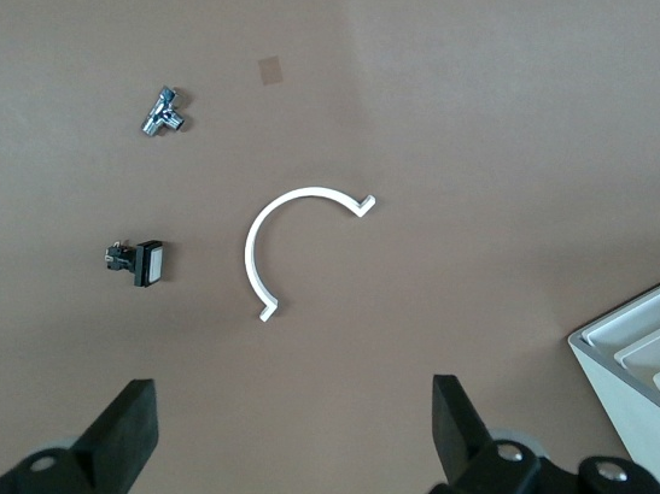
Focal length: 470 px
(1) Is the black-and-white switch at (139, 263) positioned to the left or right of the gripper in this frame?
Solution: I'm going with left.
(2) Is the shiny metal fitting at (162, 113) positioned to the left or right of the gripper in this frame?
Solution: I'm going with left.
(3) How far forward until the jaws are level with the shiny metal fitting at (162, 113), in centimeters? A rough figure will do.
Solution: That'd be 38 cm.
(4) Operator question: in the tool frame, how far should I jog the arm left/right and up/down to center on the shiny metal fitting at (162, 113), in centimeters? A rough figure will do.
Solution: Move the gripper 18 cm to the left and 14 cm up.
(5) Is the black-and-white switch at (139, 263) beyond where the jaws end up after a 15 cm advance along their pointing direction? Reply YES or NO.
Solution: YES
